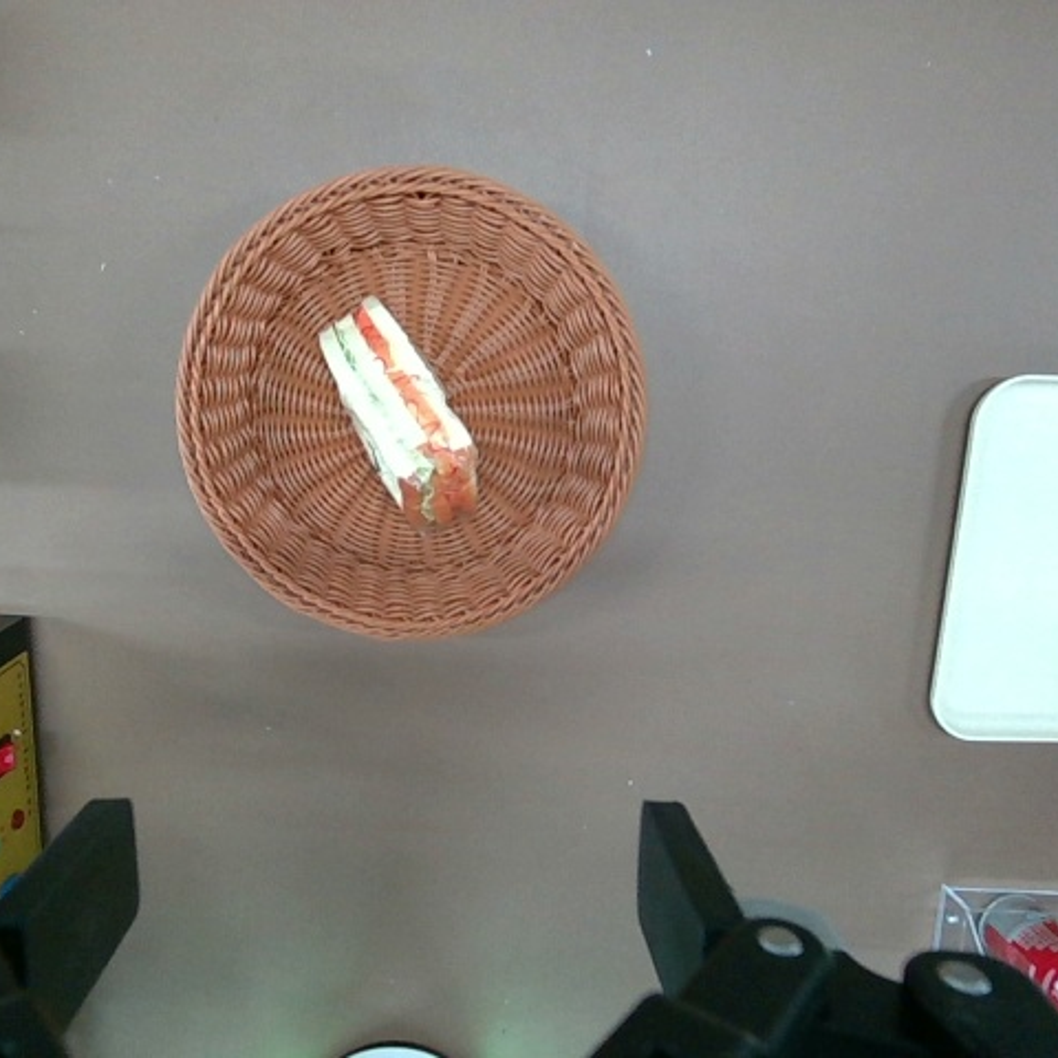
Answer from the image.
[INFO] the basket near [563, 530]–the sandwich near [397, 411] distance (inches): 5.7
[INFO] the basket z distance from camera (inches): 22.3
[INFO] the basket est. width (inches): 11.5
